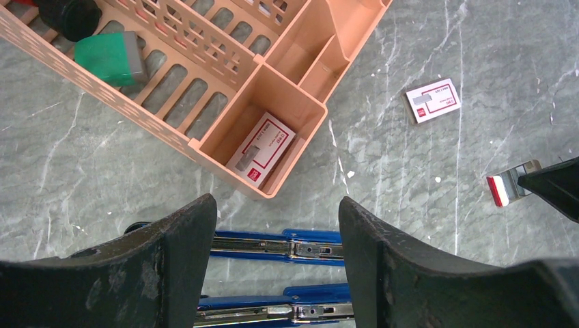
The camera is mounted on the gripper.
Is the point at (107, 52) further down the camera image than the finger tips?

No.

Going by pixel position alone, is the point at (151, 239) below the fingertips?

Yes.

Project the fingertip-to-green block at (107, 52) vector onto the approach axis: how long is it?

Around 15.4 centimeters forward.

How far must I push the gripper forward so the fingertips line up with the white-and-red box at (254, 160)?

Approximately 10.2 centimeters.

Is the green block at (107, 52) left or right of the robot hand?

Hmm, left.

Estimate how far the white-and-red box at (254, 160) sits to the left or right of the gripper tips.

2.8 centimeters to the left, approximately.

